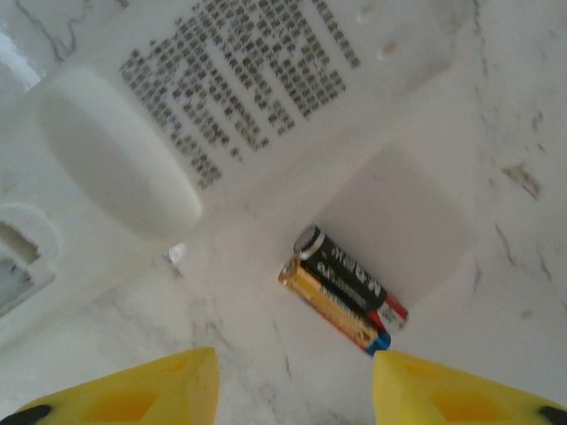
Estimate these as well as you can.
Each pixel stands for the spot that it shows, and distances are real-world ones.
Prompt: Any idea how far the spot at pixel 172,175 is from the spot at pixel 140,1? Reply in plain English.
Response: The 3D distance between the spot at pixel 172,175 and the spot at pixel 140,1 comes to 0.036 m.

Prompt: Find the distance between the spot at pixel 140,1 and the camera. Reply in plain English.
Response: Seen from the camera, the spot at pixel 140,1 lies at a depth of 0.080 m.

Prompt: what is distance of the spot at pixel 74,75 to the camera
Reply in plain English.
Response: Seen from the camera, the spot at pixel 74,75 lies at a depth of 0.082 m.

